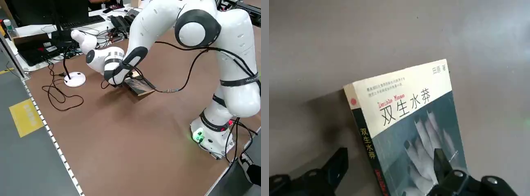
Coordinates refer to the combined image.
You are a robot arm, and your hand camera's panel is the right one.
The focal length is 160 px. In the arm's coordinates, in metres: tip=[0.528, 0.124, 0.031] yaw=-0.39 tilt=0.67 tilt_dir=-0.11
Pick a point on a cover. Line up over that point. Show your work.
Cover: at (407, 110)
Spot straight below the gripper: (391, 151)
Gap right in the image ≈ 0.024 m
Gap up in the image ≈ 0.040 m
Image right, in the arm's axes = (cos(yaw), sin(yaw)) = (cos(-0.39), sin(-0.39)) = (0.925, -0.380)
Image up, in the arm's axes = (-sin(yaw), cos(yaw)) = (0.380, 0.925)
Move = gap right × image right + gap up × image up = 0.024 × (0.925, -0.380) + 0.040 × (0.380, 0.925) = (0.037, 0.028) m
New position = tip + move = (0.528, 0.124) + (0.037, 0.028) = (0.565, 0.152) m
Distance to move = √(0.037² + 0.028²) = 0.046 m
Already lined up (within 0.02 m)? 0.046 ≥ 0.02, so no
